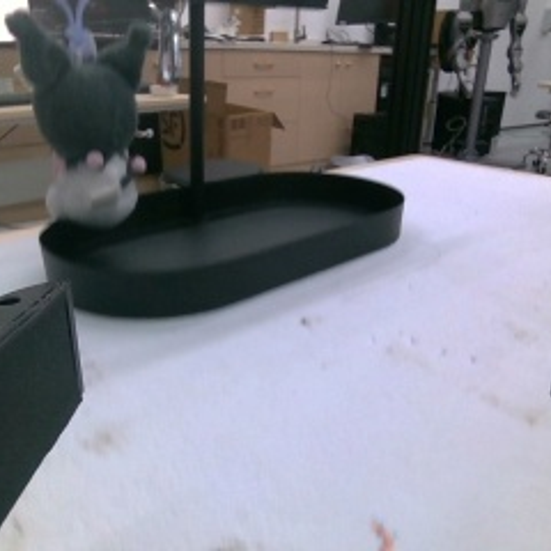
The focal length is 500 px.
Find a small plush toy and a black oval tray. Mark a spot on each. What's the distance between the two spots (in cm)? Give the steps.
Small plush toy: at (86, 109), depth ≈ 29.8 cm
Black oval tray: at (210, 244), depth ≈ 38.6 cm
Offset in the image plane ≈ 10.0 cm
Depth offset = 38.6 - 29.8 = 8.8 cm
Total distance = sqrt(offset in the image plane^2 + depth offset^2) = sqrt(10.0^2 + 8.8^2) = 13.3 cm
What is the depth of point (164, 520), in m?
0.159
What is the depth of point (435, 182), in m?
0.591
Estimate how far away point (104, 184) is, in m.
0.313
